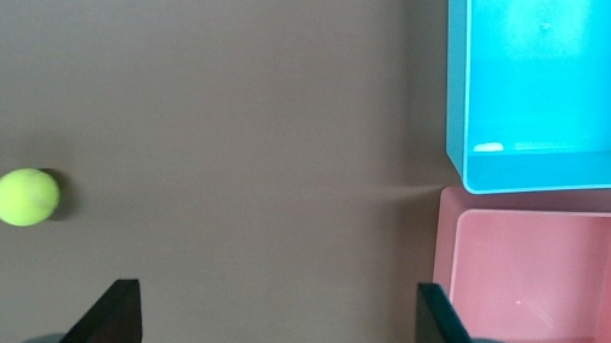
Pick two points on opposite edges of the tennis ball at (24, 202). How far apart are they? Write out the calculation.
True size ≈ 6.7 cm
Edge pixels: (24, 169), (24, 226)
Size in pixels = 226 - 169 = 57 px
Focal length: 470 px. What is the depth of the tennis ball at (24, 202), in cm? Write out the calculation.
Distance = focal length · true size / size in pixels = 470 · 6.7 / 57 = 55.2 cm
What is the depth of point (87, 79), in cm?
56.1
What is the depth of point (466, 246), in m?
0.610
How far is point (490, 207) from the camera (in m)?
0.521
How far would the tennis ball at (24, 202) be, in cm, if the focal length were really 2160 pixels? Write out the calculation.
Distance = focal length · true size / size in pixels = 2160 · 6.7 / 57 = 253.9 cm
